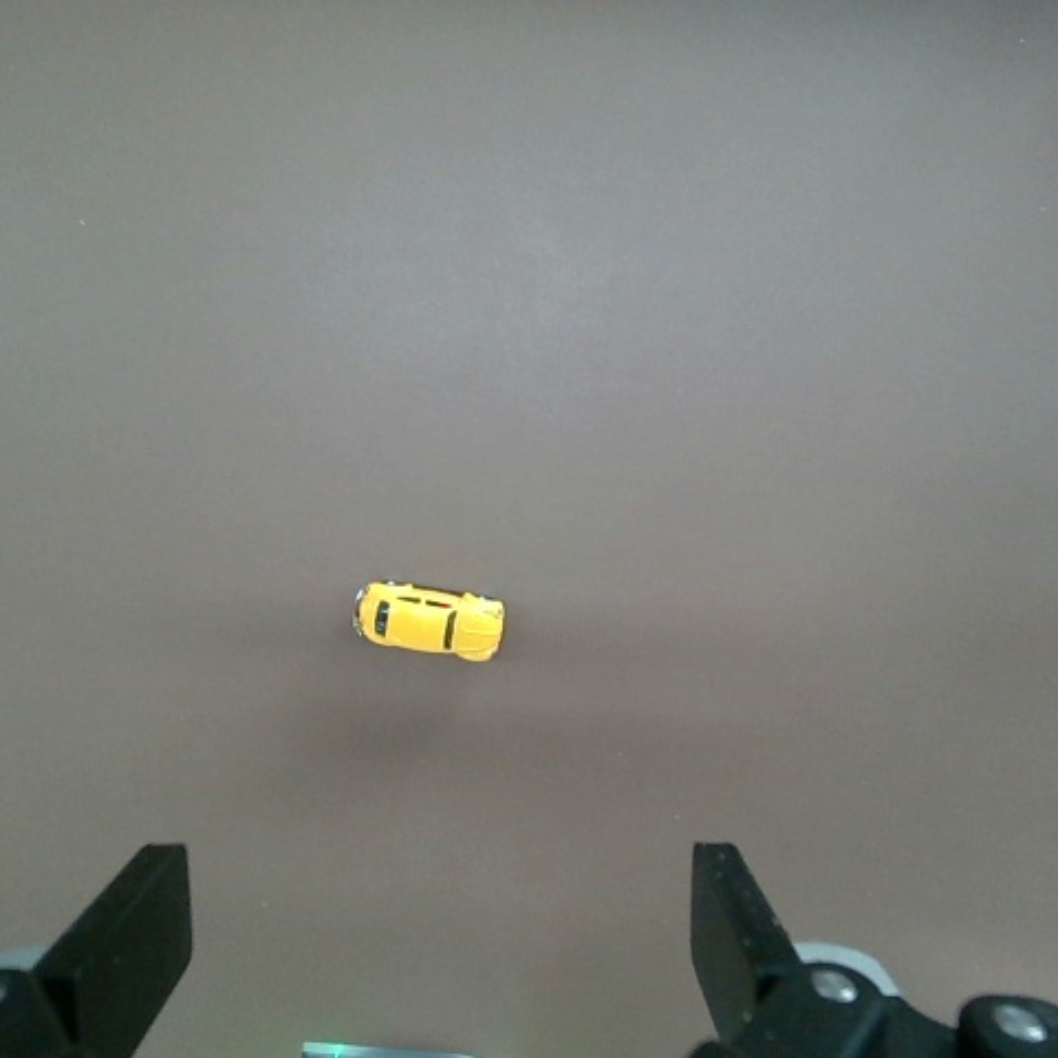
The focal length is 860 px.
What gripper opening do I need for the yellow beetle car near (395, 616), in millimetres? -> 46 mm
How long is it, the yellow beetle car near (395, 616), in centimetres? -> 10.8 cm
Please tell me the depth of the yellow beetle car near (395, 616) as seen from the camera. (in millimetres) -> 613 mm
